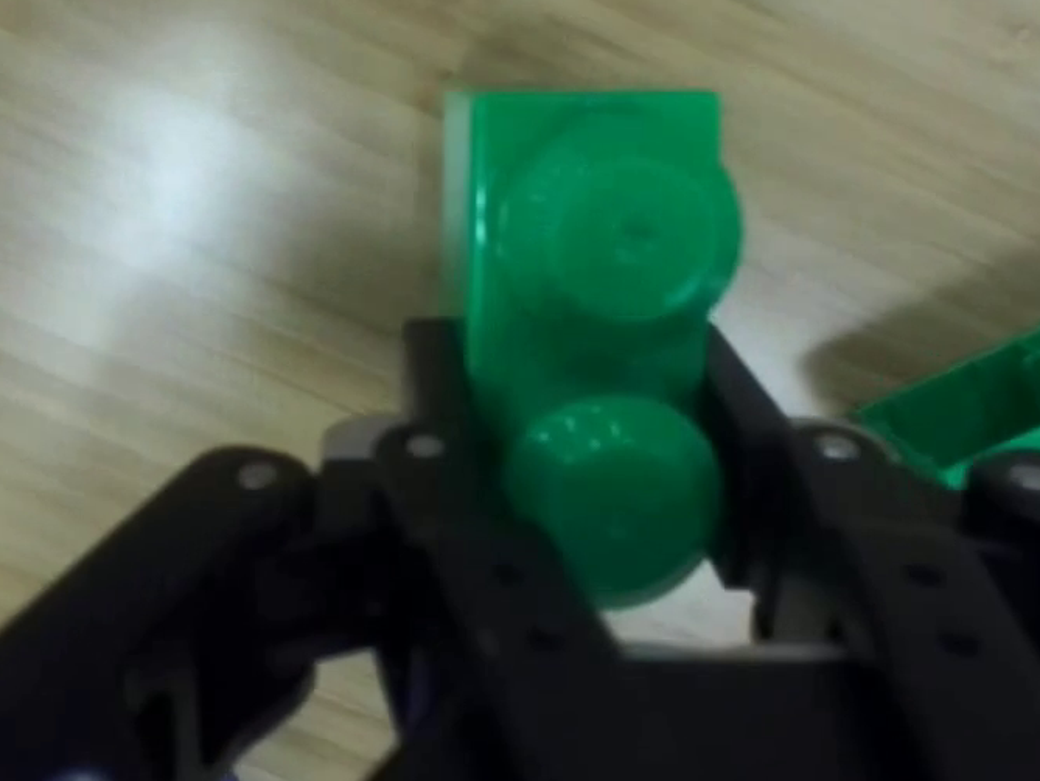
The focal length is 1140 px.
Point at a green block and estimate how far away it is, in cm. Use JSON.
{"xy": [613, 159], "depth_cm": 13.0}
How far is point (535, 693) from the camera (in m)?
0.081
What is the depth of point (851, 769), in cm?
8.4
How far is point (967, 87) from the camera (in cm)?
19.7
